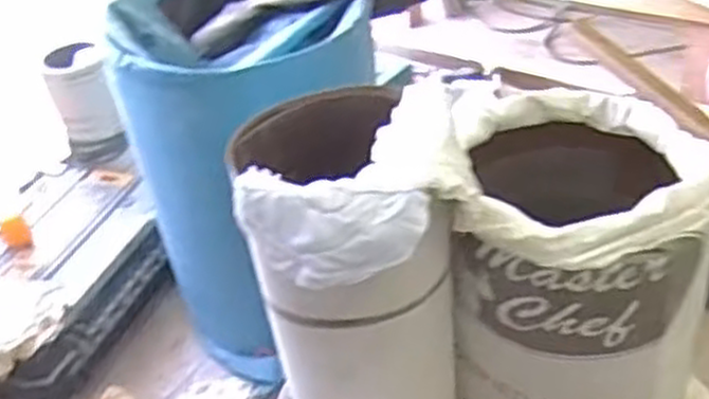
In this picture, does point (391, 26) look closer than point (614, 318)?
No

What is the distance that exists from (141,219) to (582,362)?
2.434 feet

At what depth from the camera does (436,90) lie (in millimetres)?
892

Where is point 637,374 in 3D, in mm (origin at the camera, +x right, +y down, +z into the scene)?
(334, 206, 970)

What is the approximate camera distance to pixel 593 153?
1.222 m

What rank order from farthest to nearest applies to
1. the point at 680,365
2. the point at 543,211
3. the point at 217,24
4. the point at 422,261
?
the point at 543,211
the point at 217,24
the point at 680,365
the point at 422,261

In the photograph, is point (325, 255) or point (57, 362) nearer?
point (325, 255)

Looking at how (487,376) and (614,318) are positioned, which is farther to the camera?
(487,376)

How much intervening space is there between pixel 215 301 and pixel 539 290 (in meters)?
0.546

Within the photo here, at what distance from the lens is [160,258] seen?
132.8 centimetres

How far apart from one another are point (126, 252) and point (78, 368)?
0.192 metres

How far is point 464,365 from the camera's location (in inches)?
41.48

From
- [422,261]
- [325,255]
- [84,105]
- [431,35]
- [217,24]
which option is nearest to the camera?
[325,255]

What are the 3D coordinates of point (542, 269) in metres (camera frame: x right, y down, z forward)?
(0.192, 0.071, 0.843)

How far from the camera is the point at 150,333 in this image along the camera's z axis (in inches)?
51.08

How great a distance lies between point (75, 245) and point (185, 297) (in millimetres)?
201

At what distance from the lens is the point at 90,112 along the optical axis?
1474 mm

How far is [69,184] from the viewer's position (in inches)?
56.16

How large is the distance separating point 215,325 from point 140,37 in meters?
0.438

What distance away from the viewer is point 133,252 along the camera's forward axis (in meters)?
1.292

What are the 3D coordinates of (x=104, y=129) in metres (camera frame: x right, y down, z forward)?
(-0.446, -0.125, 1.487)

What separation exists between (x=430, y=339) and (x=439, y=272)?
0.319ft

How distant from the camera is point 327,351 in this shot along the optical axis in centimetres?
93.6
